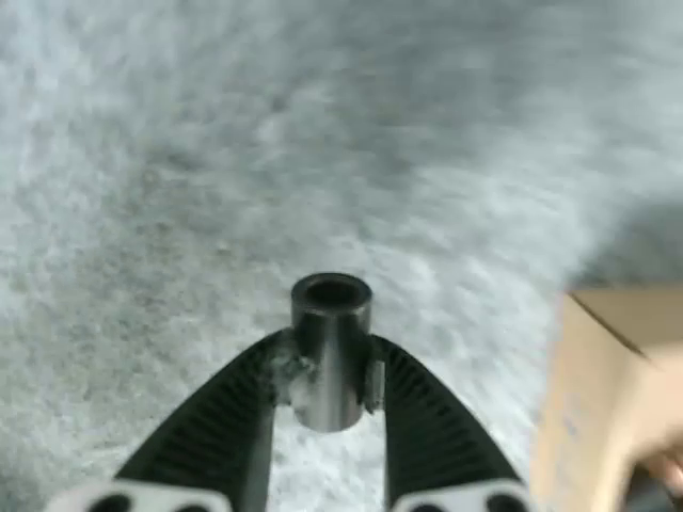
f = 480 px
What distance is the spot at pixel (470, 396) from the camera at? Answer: 19.5 centimeters
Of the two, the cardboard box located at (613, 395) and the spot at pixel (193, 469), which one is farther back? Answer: the cardboard box located at (613, 395)
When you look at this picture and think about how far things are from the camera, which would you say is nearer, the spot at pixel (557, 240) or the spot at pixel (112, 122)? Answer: the spot at pixel (112, 122)
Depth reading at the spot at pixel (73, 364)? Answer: 18.1 centimeters
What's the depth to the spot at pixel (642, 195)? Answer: 16.5 centimeters
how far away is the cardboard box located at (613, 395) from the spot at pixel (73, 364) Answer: 18.7 centimeters
